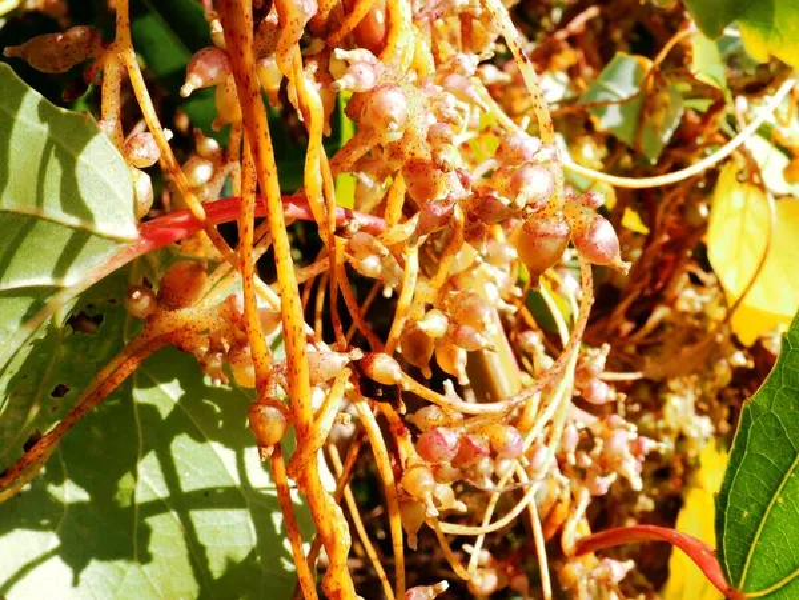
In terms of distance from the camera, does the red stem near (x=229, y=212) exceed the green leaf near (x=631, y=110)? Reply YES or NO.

NO

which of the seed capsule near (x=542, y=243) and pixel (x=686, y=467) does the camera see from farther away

pixel (x=686, y=467)

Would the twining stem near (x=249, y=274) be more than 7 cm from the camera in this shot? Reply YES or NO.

YES

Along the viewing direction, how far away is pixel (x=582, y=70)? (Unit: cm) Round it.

21

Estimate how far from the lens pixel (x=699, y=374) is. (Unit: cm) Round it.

20

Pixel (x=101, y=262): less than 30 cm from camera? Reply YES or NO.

YES

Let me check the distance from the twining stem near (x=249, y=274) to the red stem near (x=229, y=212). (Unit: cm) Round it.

1

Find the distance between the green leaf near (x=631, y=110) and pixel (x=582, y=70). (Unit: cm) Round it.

3

